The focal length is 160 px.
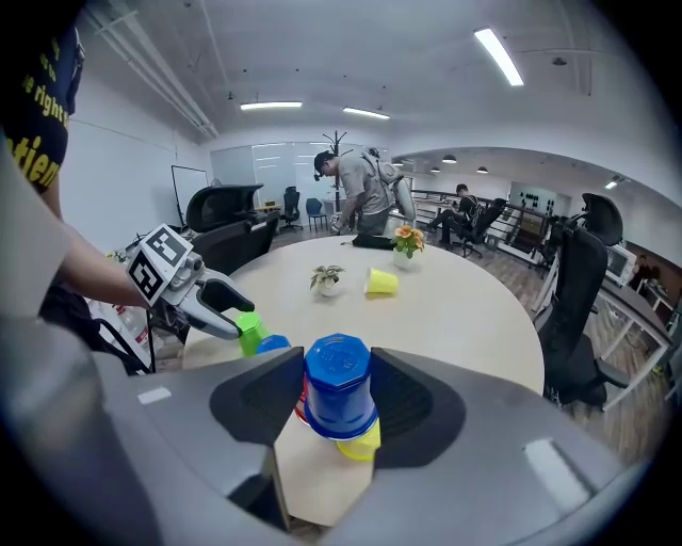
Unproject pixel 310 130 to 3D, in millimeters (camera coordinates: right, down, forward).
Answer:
(-756, -3640, 3408)

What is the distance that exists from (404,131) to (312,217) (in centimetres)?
386.3

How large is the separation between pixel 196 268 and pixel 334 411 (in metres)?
0.265

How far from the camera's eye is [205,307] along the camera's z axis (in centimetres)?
18.8

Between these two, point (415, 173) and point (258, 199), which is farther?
point (415, 173)

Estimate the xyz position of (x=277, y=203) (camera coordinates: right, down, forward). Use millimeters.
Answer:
(-1624, -1739, 3893)

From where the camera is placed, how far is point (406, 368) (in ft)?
0.239

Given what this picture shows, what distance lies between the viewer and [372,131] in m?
3.889

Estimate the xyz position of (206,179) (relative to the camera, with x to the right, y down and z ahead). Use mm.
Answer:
(-2764, -1862, 2501)

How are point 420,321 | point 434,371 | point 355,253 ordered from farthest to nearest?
point 355,253, point 420,321, point 434,371

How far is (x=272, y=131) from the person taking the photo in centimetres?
312.5

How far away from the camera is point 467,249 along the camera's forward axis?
249.8cm

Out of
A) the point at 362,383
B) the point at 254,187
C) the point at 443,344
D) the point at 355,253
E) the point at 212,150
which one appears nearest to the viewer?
the point at 362,383

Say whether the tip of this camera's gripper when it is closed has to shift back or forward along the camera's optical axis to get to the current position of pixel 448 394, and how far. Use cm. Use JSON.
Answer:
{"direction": "back", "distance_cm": 6.0}

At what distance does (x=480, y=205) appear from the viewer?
2.033 metres

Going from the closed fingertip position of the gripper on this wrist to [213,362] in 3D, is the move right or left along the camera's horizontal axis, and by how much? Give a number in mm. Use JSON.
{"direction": "left", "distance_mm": 239}

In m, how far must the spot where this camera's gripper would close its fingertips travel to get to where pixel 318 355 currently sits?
0.018

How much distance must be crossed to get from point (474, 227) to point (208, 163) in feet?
18.923

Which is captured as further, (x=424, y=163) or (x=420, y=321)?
(x=424, y=163)

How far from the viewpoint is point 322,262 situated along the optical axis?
0.614 m

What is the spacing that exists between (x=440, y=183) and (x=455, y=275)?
221.26 inches

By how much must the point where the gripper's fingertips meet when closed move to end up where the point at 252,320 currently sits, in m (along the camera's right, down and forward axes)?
(-0.135, 0.030, 0.130)

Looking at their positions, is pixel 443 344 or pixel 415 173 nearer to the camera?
pixel 443 344

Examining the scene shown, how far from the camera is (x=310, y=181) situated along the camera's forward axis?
3959 millimetres

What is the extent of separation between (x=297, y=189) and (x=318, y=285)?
4270 mm

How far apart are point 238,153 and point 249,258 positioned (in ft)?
14.061

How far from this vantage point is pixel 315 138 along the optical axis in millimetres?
3550
